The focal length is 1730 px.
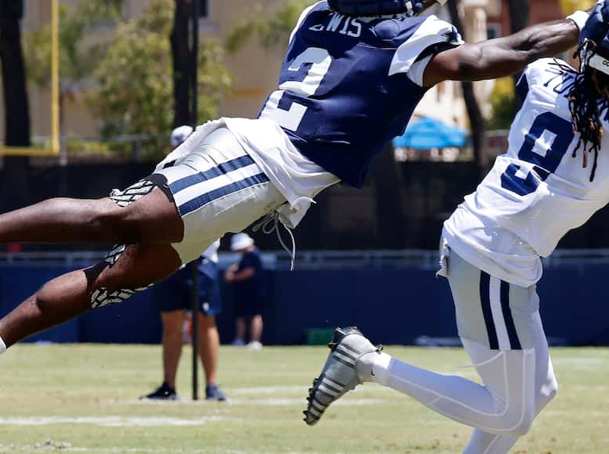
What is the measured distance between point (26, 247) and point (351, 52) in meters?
20.8

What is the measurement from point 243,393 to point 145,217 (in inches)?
334

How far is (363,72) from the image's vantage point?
6550 mm

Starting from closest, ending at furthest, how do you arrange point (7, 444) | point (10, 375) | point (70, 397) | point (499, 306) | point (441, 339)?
point (499, 306) < point (7, 444) < point (70, 397) < point (10, 375) < point (441, 339)

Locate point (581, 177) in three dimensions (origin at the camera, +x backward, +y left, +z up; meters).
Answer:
(-6.43, -1.03, 0.18)

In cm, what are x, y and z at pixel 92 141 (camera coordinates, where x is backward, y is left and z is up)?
(-3229, 393, 160)

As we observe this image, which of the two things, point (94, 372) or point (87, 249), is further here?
point (87, 249)

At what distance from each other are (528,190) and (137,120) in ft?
127

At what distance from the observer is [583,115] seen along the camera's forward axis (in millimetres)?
6344

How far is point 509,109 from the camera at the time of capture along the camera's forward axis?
4484 cm

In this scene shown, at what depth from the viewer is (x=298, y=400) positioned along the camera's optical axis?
1422 centimetres

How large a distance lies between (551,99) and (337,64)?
0.82 m

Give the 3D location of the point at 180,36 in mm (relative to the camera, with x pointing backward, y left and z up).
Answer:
(-29801, 2136, 3273)

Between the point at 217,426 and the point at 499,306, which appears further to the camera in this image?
the point at 217,426

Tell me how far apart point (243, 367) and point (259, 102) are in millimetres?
27071

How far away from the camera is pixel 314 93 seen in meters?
6.59

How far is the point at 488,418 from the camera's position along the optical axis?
650 cm

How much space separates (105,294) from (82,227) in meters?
0.34

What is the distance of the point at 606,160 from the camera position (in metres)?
6.40

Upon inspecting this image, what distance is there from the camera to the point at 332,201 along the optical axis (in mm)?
25745

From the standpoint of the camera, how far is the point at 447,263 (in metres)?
6.59

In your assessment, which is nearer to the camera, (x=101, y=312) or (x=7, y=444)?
(x=7, y=444)

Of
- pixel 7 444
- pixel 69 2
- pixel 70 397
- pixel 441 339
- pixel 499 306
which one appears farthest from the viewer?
pixel 69 2
